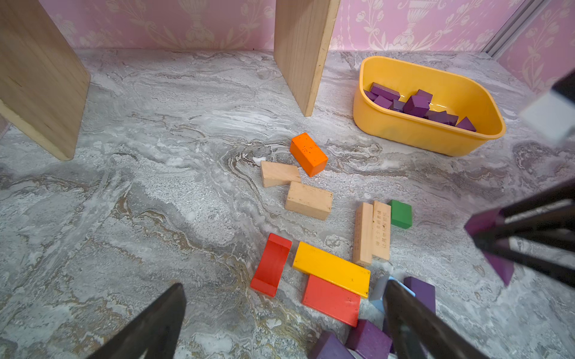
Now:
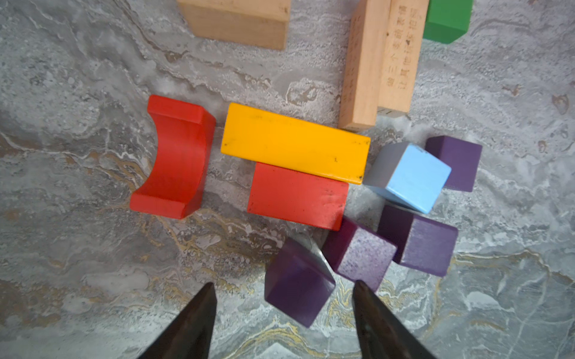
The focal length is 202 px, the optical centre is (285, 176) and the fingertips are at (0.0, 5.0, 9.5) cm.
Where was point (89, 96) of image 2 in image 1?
[231, 227]
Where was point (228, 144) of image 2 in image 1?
[297, 262]
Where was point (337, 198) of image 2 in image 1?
[354, 304]
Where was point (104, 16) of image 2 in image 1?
[248, 195]
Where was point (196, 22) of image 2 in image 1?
[289, 205]
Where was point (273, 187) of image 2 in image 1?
[318, 290]
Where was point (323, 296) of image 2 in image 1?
out of view
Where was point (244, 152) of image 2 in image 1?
[305, 268]
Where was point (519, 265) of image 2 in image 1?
out of view
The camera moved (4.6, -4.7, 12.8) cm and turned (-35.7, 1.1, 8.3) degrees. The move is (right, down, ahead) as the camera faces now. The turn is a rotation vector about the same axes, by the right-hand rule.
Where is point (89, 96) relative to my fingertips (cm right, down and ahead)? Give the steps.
Match in image 1: (231, 227)
Lens distortion: small
Corrected for the turn = (231, 227) rotated by (35.7, -1.1, -8.3) degrees = (224, 105)
Parallax in x = 224 - 89 = 135 px
Pixels from centre = 224 - 285 = -61 px
Depth = (focal length * move right - pixels from centre * move ahead) / parallax = (202 * 4.6 - (-61) * 12.8) / 135 = (929.2 - (-780.8)) / 135 = 1710 / 135 = 12.7 cm
Right of the camera: about -12.4 cm
Down from the camera: about -4.7 cm
From the fingertips = (right, down, depth) - fingertips = (-12.4, -4.7, 12.7) - (0.0, 5.0, 9.5) = (-12.4, -9.7, 3.2) cm
Between the fingers? no
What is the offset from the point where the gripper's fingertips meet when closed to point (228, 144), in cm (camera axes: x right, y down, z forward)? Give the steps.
Match in image 1: (297, 262)
Lens distortion: small
Corrected for the turn = (297, 262) rotated by (35.7, -1.1, -8.3) degrees = (295, 129)
Parallax in x = 295 - 228 = 67 px
Pixels from centre = 295 - 285 = 10 px
Depth = (focal length * move right - pixels from centre * move ahead) / parallax = (202 * 4.6 - 10 * 12.8) / 67 = (929.2 - 128) / 67 = 801.2 / 67 = 12.0 cm
Right of the camera: about -3.4 cm
Down from the camera: about -1.7 cm
From the fingertips = (right, down, depth) - fingertips = (-3.4, -1.7, 12.0) - (0.0, 5.0, 9.5) = (-3.4, -6.7, 2.5) cm
Between the fingers? no
